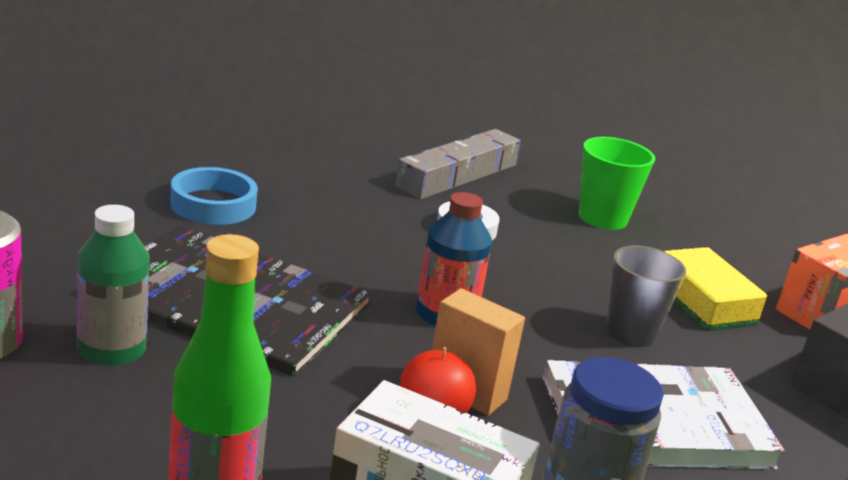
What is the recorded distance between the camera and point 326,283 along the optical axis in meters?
1.074

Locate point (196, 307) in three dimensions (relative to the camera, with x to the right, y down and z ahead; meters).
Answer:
(-0.204, 0.060, 1.003)

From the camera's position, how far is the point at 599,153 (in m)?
1.327

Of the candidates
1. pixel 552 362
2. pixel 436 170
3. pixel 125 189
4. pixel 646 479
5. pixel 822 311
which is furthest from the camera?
pixel 436 170

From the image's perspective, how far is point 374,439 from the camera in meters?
0.763

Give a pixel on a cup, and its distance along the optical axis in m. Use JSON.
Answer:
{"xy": [612, 181], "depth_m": 1.268}

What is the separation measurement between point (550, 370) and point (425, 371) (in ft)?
0.488

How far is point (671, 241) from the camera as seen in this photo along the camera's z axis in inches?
51.20

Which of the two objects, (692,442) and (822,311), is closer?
(692,442)

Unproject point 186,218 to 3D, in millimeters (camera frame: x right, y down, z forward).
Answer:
(-249, -23, 1175)

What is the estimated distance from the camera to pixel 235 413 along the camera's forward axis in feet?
2.235

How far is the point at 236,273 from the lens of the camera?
652 mm

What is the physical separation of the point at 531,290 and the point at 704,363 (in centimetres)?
18.8

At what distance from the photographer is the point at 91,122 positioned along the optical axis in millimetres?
1360

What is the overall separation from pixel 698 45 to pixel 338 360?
1319mm

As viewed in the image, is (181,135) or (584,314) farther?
(181,135)

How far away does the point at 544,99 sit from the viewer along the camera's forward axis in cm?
167.7

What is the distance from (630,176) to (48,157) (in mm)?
655
